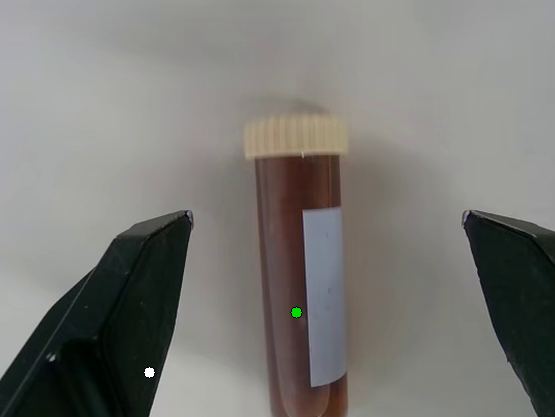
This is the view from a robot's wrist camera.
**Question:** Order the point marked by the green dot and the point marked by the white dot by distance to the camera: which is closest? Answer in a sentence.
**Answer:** Of the point marked by the white dot and the point marked by the green dot, the one nearer the lens is the point marked by the white dot.

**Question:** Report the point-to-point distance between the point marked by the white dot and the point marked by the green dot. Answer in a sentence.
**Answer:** The vector from the point marked by the white dot to the point marked by the green dot has a length of 2in.

